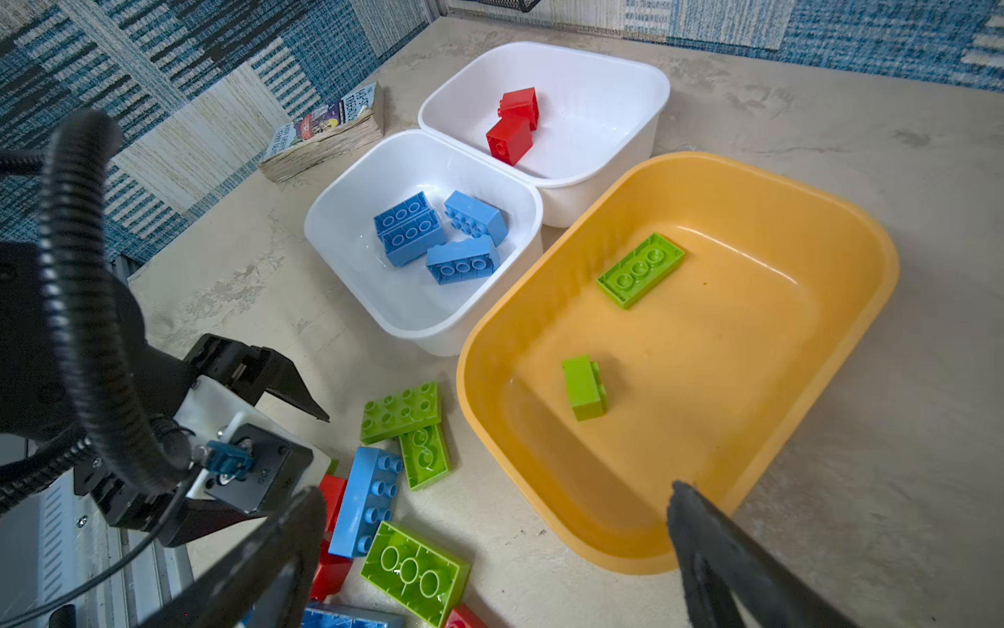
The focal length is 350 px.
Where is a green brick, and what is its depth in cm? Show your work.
Location: (653, 260)
Edge pixels: (609, 296), (672, 244)
Size in the image = sqrt((672 - 609)**2 + (296 - 244)**2) = 82 px
Physical size ~ 6.6 cm
Depth = focal length * physical size / size in the image = 350 * 6.6 / 82 = 28.2 cm
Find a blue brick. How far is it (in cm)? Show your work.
Location: (371, 489)
Edge pixels: (343, 498), (390, 511)
Size in the image = sqrt((390 - 343)**2 + (511 - 498)**2) = 49 px
Physical size ~ 3.5 cm
Depth = focal length * physical size / size in the image = 350 * 3.5 / 49 = 25.0 cm
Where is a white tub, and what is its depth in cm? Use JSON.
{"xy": [601, 97], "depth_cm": 37.6}
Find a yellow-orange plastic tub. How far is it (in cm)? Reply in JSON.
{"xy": [723, 354], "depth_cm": 24.6}
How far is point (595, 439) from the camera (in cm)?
24.5
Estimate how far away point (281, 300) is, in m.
0.421
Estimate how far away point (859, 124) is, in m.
0.305
